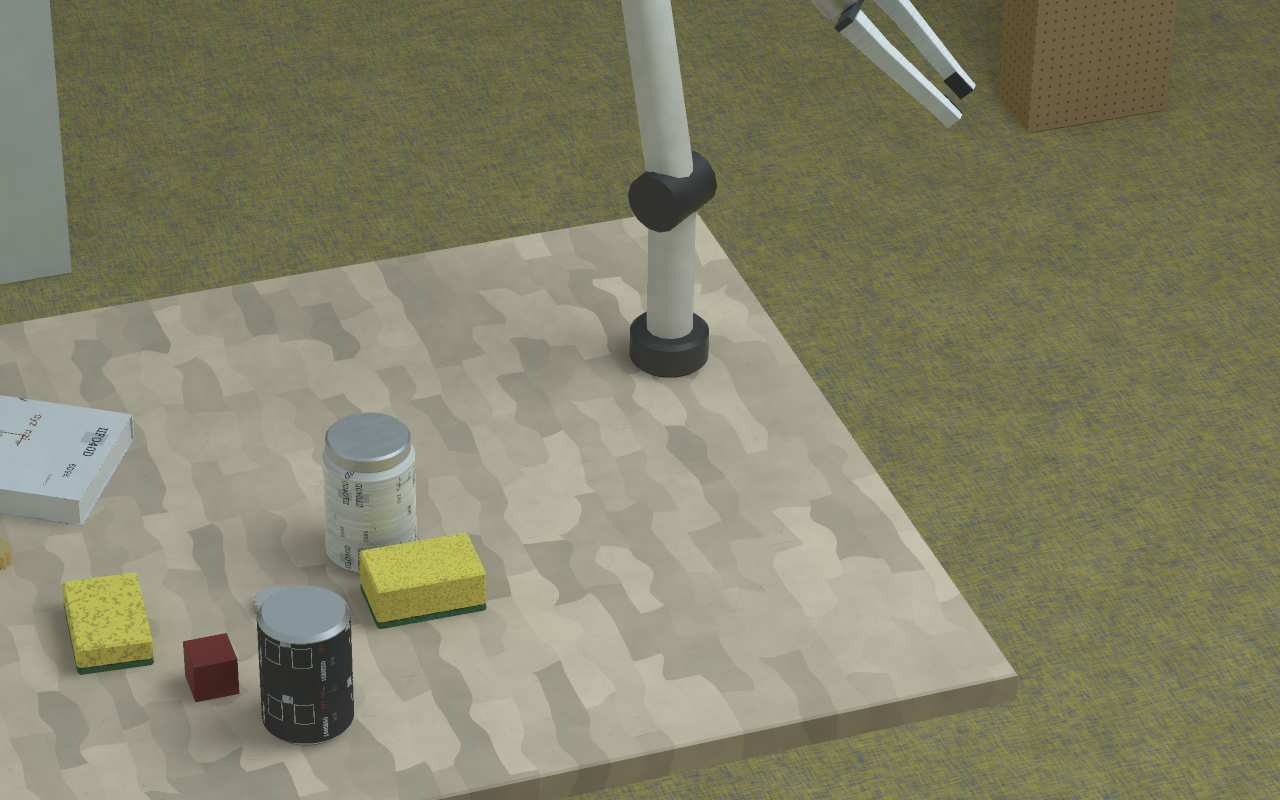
Estimate how far from the lens the sponge at (107, 623) is. In feet, please. Spell it out. Ten feet
Let me know whether the cube at (211, 667) is farther from the camera than 20 feet. True or false? False
14 feet: is the can at (305, 665) farther than that from the camera? True or false? False
